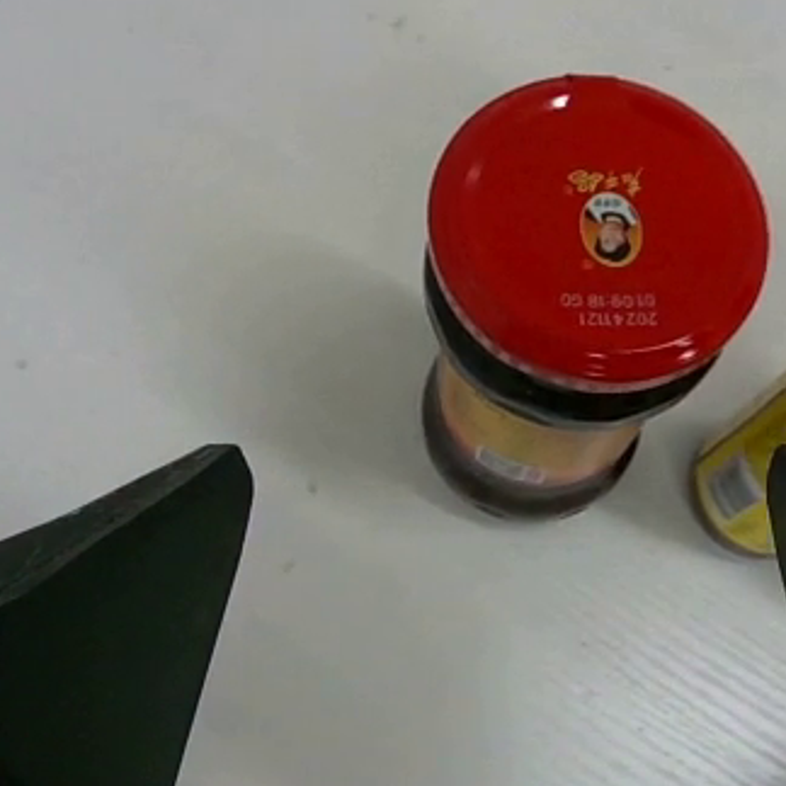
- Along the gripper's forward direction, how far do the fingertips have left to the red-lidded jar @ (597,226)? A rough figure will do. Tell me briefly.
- 5 cm more.
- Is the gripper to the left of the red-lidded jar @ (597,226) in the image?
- Yep
